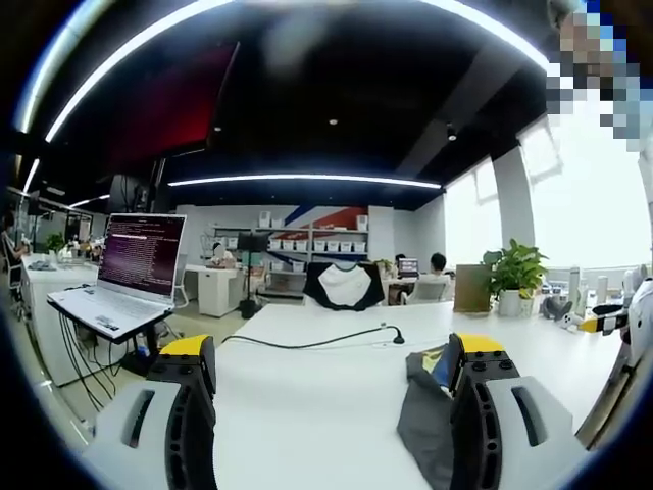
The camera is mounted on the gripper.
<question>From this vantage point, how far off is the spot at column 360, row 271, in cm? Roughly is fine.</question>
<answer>about 134 cm</answer>
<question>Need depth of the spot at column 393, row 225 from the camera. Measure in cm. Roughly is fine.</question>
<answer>about 549 cm</answer>
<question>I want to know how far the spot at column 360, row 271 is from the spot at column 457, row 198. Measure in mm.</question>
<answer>about 3462 mm</answer>
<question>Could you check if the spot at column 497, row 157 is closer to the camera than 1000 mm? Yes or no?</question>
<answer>no</answer>
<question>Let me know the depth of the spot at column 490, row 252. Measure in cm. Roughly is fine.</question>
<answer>about 87 cm</answer>
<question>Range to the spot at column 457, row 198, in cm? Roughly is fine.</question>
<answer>about 371 cm</answer>
